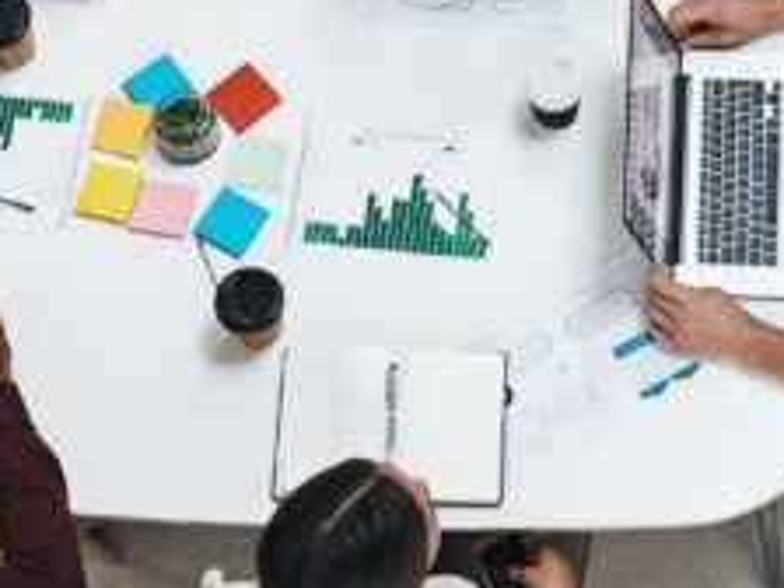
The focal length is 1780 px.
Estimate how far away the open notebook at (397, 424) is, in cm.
198.8
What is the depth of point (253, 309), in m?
2.00
